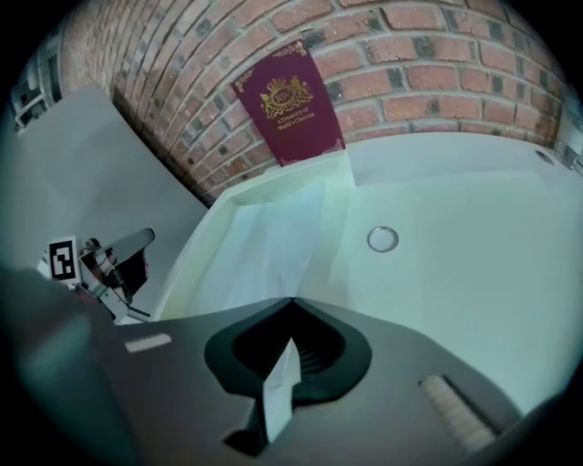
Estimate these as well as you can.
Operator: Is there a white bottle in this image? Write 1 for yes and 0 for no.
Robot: 0
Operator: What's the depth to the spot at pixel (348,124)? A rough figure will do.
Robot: 234 mm
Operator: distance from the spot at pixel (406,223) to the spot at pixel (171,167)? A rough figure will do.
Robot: 815 mm
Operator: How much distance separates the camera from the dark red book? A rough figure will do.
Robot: 196 mm
